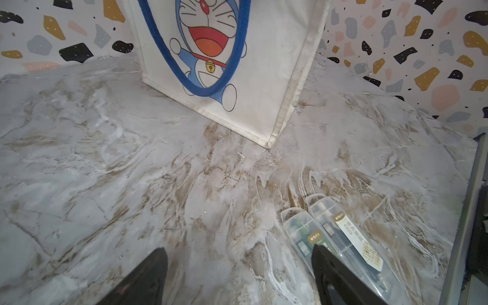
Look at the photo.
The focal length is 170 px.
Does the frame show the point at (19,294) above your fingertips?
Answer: no
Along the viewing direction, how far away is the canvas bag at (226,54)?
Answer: about 0.243m
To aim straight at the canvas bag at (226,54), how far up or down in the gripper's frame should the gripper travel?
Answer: up 0.102m
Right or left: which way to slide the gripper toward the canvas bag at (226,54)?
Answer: left
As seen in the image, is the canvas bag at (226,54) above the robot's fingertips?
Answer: yes
